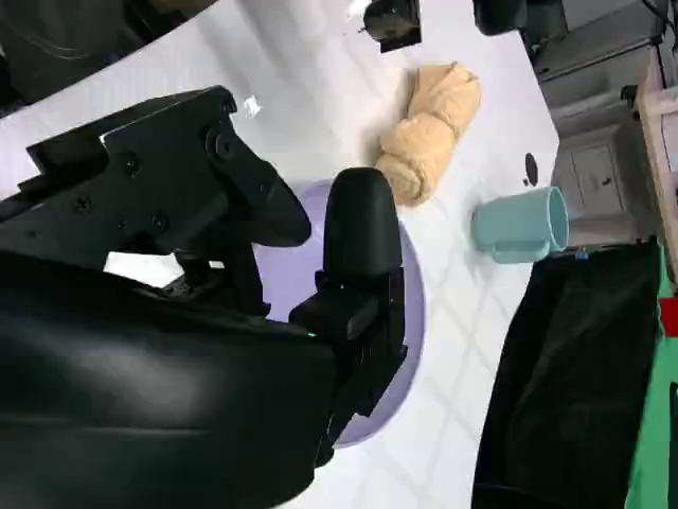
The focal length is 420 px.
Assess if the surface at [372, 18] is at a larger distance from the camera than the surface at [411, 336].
no
